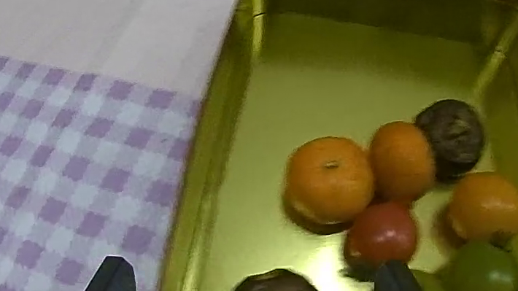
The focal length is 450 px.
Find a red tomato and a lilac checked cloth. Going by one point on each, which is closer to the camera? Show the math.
Red tomato: at (384, 234), depth: about 17.8 cm
Lilac checked cloth: at (17, 149), depth: about 23.0 cm
Compare the depths: 17.8 < 23.0
Answer: red tomato
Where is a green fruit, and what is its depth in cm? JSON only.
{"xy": [488, 281], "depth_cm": 15.9}
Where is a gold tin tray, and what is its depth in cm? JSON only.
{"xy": [251, 105], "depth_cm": 23.9}
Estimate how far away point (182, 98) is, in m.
0.245
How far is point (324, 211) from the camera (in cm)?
18.8
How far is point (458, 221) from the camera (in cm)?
18.9
